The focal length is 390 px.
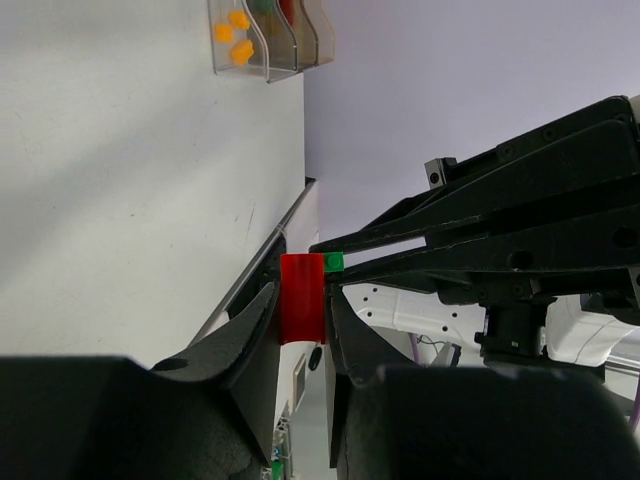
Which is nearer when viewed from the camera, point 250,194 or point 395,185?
point 250,194

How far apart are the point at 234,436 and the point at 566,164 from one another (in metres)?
0.144

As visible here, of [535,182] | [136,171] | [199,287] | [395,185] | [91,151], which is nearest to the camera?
[535,182]

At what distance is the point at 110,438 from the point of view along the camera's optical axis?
31mm

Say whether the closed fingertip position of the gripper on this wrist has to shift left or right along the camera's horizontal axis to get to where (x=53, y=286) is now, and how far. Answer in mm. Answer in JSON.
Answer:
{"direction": "left", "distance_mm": 180}

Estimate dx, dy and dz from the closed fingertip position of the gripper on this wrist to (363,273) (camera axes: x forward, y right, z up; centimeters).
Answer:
(0.9, 2.4, 0.5)

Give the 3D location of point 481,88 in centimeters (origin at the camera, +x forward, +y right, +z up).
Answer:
(62.5, 26.2, 24.8)

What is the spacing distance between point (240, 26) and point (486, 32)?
38.1cm

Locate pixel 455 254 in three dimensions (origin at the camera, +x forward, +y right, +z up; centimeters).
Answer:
(15.2, 5.3, -0.5)

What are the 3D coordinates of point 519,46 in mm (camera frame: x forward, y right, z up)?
(577, 299, 292)

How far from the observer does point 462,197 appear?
152mm

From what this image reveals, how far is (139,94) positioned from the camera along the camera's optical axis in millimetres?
315

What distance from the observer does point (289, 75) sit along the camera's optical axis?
0.429m

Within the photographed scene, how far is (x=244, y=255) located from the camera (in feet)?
1.875

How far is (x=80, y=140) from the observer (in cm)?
27.0

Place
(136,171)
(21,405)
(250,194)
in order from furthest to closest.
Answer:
(250,194) → (136,171) → (21,405)

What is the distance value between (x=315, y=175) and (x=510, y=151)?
0.659 m

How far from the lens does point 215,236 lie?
0.479m

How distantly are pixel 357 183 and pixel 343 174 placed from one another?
3.4cm

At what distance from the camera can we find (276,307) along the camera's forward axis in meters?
0.114

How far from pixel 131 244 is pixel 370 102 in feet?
1.642

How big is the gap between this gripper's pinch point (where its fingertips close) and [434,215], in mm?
59

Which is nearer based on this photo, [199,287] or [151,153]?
[151,153]

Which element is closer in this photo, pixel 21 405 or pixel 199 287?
pixel 21 405

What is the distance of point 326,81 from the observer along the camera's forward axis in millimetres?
692

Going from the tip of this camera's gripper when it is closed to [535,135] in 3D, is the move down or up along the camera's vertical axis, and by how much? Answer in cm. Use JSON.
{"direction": "up", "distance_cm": 6.2}

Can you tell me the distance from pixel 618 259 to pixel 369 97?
612 mm
